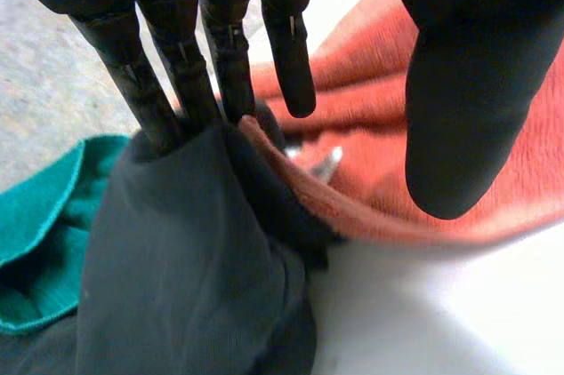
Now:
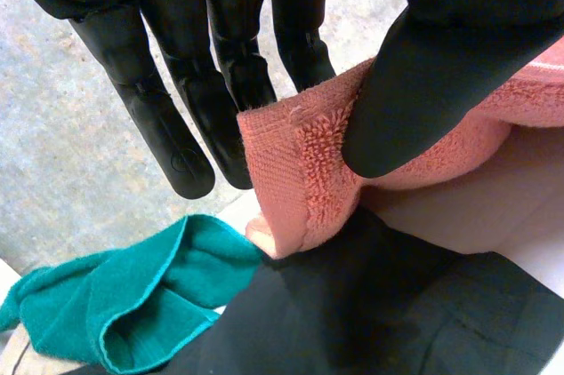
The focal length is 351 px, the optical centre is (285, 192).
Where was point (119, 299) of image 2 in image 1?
[4, 247]
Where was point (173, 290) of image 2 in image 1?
[78, 227]
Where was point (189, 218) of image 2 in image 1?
[86, 143]
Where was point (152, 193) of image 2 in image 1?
[46, 136]
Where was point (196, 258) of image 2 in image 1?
[102, 188]
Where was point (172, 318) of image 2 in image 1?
[82, 258]
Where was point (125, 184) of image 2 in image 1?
[6, 128]
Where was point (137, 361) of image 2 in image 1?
[45, 313]
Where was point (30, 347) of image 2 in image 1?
out of view
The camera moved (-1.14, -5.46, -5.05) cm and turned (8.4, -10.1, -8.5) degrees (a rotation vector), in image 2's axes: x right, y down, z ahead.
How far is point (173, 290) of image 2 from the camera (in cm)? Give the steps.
Same point in image 1: (78, 227)
Lens distortion: small
With the camera's turn undone = (78, 227) rotated by (-8.4, 10.1, 8.5) degrees = (145, 250)
Shift in y = 250 - 290 = -40 px
Pixels from centre = 250 - 192 = 58 px
Depth = (focal length * move down - pixels from centre * move ahead) / shift = (351 * (-5.46) - 58 * (-5.05)) / (-40) = (-1916.46 - (-292.9)) / (-40) = -1623.56 / (-40) = 40.6 cm
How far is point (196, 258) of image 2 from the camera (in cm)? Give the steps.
Same point in image 1: (102, 188)
Lens distortion: small
With the camera's turn undone = (102, 188) rotated by (-8.4, 10.1, 8.5) degrees = (173, 217)
Shift in y = 217 - 258 = -41 px
Pixels from centre = 217 - 192 = 25 px
Depth = (focal length * move down - pixels from centre * move ahead) / shift = (351 * (-5.46) - 25 * (-5.05)) / (-41) = (-1916.46 - (-126.25)) / (-41) = -1790.21 / (-41) = 43.7 cm
